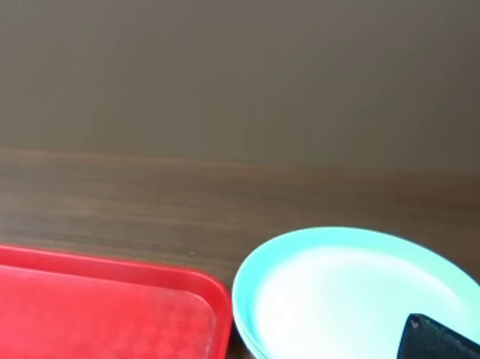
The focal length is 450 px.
Prompt: Estimate the distance from the camera to the plate at [333, 283]. Answer in a sentence.
Response: The depth at the plate at [333, 283] is 378 millimeters.

Prompt: Estimate the distance from the camera to the tray at [99, 331]. Answer in a sentence.
Response: The depth at the tray at [99, 331] is 344 millimeters.

Prompt: Where does the plate at [333, 283] sit laterally compared with the fingertips? Answer in a sentence.
Response: The side offset from the fingertips to the plate at [333, 283] works out to 125 millimeters to the right.

Prompt: Should the TCP slide left or right to align with the tray at [99, 331]? Answer in a sentence.
Response: Compared with the jaws, the tray at [99, 331] is off to the left.

